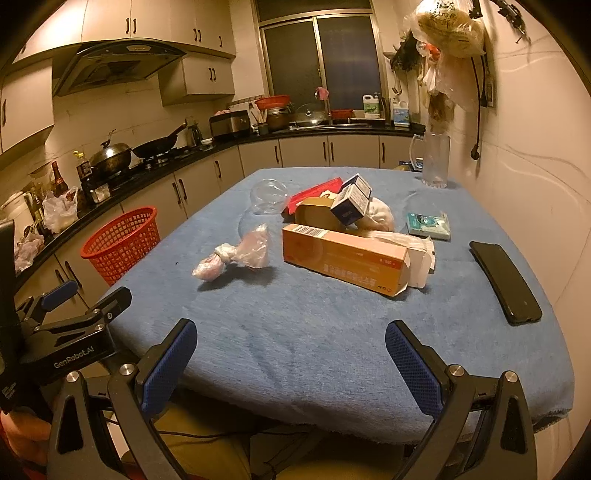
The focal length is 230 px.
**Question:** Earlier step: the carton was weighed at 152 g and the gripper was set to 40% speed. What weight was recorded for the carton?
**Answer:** 152 g

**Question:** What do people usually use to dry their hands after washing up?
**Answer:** A towel

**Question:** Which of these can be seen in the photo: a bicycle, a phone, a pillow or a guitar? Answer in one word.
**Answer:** Phone

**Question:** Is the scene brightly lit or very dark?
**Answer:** Brightly lit

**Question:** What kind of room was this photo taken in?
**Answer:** It was taken in a kitchen.

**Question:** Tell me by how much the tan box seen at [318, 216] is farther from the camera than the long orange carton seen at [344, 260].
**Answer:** 65 mm

